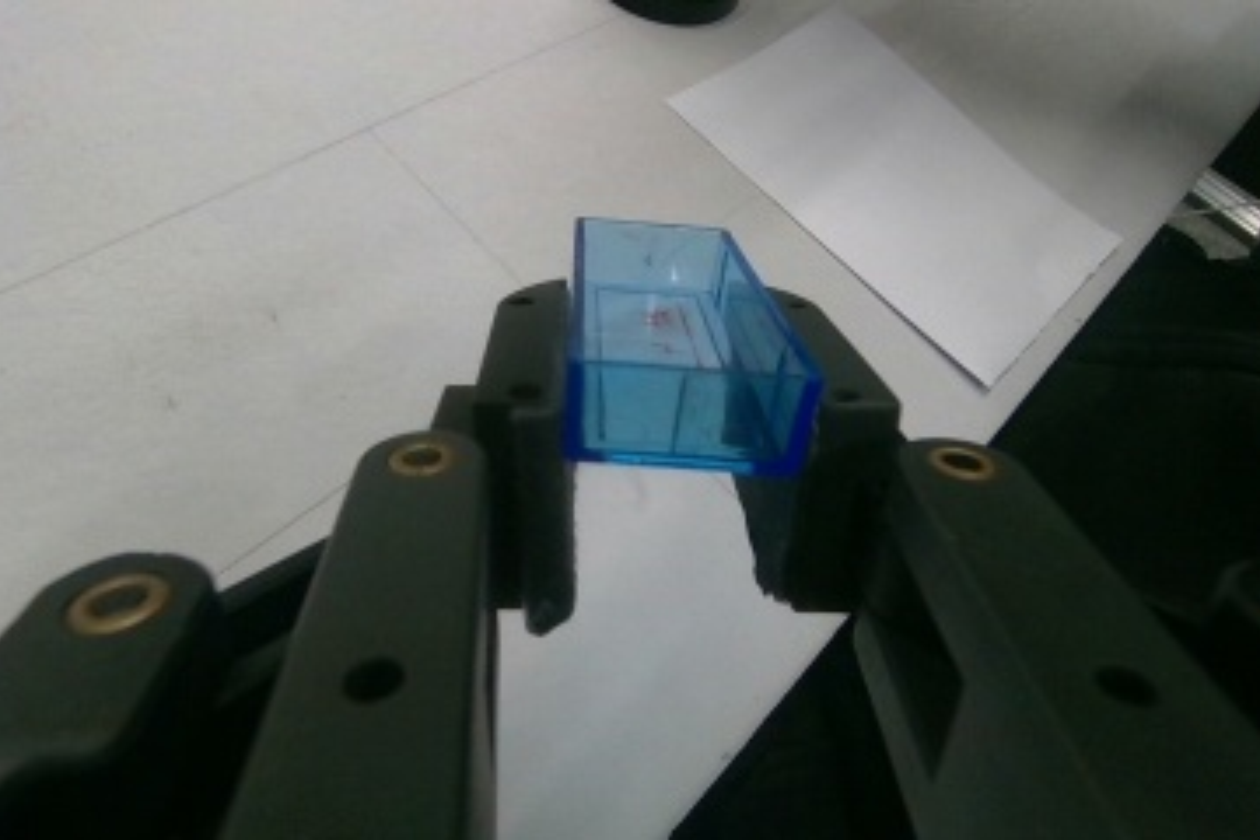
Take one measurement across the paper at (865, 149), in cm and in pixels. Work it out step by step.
Physical size ~ 14.6 cm
Endpoints: (756, 53), (1053, 314)
Apparent size = sqrt((1053 - 756)**2 + (314 - 53)**2) = 395 px
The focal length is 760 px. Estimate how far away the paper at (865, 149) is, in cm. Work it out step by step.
Depth = focal length * physical size / apparent size = 760 * 14.6 / 395 = 28.1 cm
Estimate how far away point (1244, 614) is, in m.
0.063
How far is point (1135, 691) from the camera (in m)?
0.054
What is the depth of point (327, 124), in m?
0.231
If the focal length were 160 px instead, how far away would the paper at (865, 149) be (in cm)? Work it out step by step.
Depth = focal length * physical size / apparent size = 160 * 14.6 / 395 = 5.9 cm
